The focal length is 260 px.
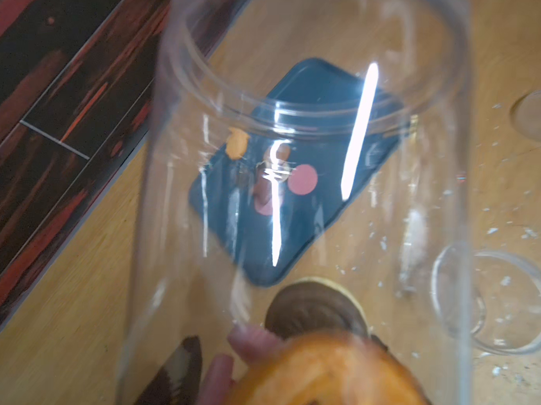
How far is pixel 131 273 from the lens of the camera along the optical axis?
1.349 ft

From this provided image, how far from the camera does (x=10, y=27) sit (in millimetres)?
343

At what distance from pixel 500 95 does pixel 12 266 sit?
771 mm

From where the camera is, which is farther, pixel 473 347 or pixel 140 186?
pixel 140 186

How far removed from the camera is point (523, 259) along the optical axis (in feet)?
0.854

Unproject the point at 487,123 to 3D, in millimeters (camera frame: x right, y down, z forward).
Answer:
(265, -90, 315)

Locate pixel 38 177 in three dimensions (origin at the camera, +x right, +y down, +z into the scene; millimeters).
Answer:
(-378, -38, 436)

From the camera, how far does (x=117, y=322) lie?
39.1cm

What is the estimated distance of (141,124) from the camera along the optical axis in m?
0.528

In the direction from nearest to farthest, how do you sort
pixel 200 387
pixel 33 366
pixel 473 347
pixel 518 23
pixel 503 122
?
pixel 200 387, pixel 473 347, pixel 503 122, pixel 518 23, pixel 33 366

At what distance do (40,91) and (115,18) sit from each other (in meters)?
0.156

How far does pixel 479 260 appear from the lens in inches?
10.73

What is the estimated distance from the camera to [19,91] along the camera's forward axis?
14.78 inches

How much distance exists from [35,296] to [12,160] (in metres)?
0.222

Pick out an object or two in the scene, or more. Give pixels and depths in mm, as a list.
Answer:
- jar wall (452, 168): 317 mm

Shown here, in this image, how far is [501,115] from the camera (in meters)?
0.313

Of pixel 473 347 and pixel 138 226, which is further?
pixel 138 226

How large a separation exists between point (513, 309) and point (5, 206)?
2.218 feet
